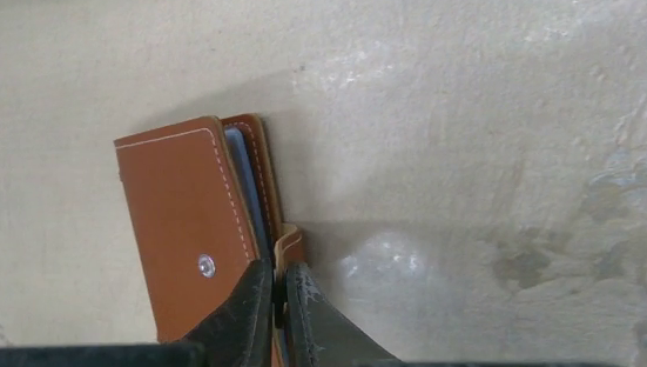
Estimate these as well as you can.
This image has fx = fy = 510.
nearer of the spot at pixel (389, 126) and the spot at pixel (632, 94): The spot at pixel (632, 94)
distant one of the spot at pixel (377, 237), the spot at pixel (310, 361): The spot at pixel (377, 237)
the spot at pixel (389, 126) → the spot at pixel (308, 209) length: 44 millimeters
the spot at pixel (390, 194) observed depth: 171 millimeters
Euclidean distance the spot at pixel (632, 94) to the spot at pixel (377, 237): 84 millimeters
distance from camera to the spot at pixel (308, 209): 186 millimeters
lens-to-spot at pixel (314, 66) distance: 174 millimeters
